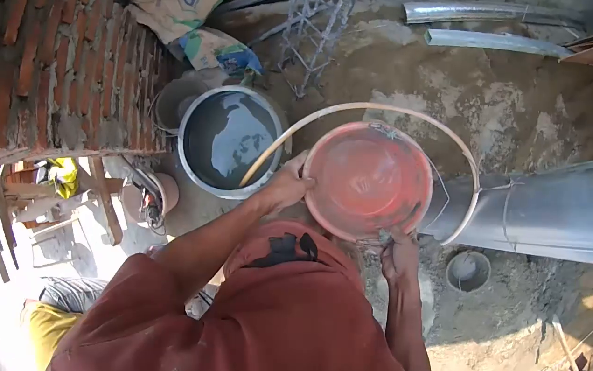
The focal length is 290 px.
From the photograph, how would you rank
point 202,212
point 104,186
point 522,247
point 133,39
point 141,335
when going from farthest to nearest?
point 202,212 → point 104,186 → point 133,39 → point 522,247 → point 141,335

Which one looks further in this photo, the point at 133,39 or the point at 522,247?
the point at 133,39

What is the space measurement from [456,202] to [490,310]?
2.542ft

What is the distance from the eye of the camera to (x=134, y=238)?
1.400 metres

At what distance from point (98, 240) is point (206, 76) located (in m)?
1.183

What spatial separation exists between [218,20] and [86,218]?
4.520ft

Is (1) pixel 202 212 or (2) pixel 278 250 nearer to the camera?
(2) pixel 278 250

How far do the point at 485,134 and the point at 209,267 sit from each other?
148.3cm

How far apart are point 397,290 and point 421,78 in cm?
110.5

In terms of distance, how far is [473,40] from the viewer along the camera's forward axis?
0.679 meters

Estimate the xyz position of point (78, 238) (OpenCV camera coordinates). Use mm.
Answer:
(-1429, 340, 1462)

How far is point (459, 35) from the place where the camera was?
668mm

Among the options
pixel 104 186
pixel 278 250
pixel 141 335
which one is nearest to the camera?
pixel 141 335

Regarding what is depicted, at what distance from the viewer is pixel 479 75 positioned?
1.068 m

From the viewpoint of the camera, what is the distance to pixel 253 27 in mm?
1153

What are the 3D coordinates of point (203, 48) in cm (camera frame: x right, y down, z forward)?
(-38.7, -56.3, 104.7)

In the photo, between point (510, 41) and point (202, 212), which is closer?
point (510, 41)

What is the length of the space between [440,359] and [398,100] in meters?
1.602

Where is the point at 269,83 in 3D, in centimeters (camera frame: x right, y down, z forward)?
(-12.4, -46.8, 125.9)

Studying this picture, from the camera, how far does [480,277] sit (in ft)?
4.057

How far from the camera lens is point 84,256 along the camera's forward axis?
146.9cm

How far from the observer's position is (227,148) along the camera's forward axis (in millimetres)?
1075

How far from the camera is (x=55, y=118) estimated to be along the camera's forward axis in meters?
0.495
